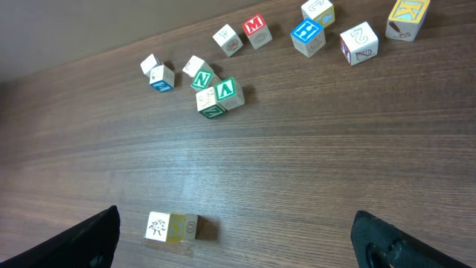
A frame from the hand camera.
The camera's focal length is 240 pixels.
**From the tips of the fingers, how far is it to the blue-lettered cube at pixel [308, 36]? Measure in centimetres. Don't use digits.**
twenty-seven centimetres

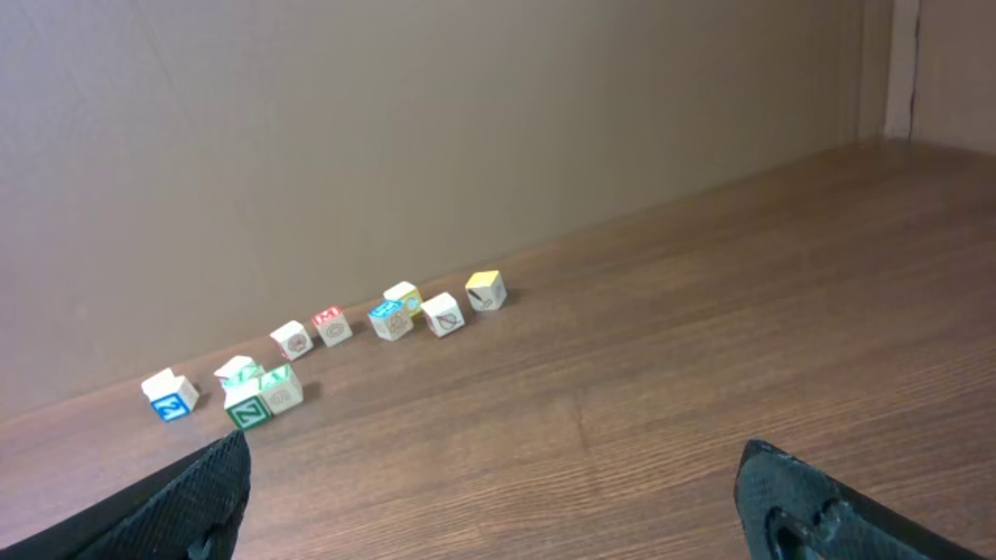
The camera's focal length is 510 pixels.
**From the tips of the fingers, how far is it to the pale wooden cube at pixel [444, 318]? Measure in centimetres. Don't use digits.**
forty-one centimetres

